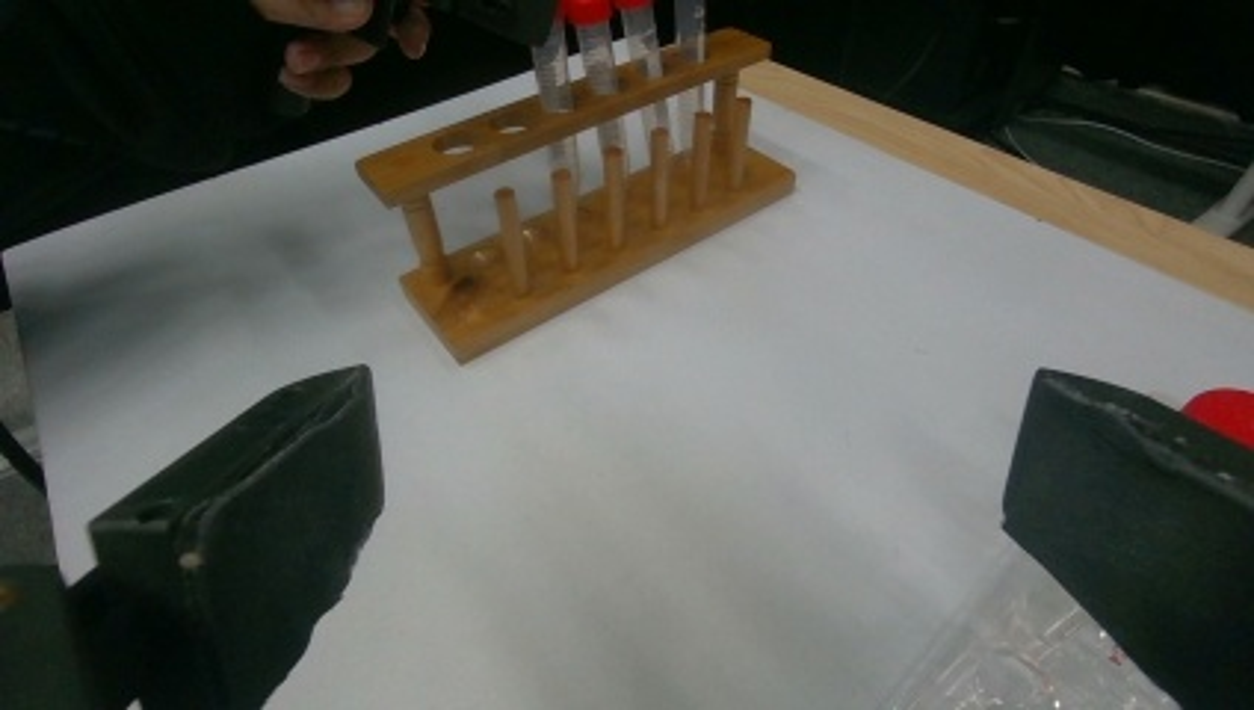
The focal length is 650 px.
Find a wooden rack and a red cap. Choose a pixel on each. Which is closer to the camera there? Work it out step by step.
Wooden rack: pixel (489, 288), depth ≈ 33.5 cm
Red cap: pixel (1219, 406), depth ≈ 12.7 cm
Depths: 12.7 < 33.5
Answer: red cap
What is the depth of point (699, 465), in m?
0.273
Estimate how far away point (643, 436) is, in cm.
28.4
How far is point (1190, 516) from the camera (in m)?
0.062
